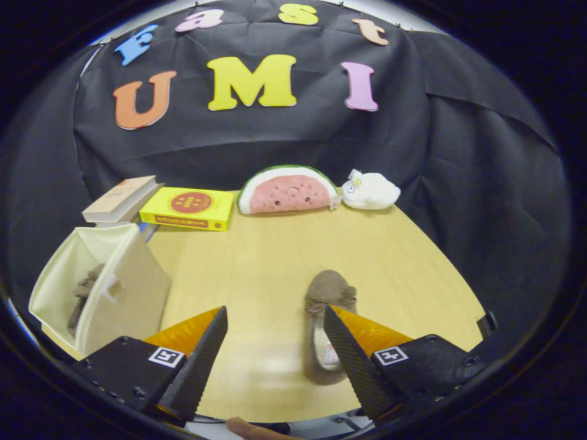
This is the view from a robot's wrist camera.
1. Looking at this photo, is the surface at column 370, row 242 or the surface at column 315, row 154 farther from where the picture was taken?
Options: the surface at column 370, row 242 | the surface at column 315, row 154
the surface at column 315, row 154
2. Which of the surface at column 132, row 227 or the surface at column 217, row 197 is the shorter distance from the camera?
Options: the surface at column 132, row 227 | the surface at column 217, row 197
the surface at column 132, row 227
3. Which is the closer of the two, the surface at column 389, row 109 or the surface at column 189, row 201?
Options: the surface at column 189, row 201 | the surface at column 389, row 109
the surface at column 189, row 201
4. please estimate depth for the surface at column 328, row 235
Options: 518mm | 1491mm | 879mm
518mm
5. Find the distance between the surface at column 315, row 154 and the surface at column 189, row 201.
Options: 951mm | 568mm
568mm
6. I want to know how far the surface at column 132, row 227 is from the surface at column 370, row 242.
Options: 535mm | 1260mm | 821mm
535mm
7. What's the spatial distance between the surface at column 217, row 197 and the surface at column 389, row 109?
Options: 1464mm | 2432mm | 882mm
882mm
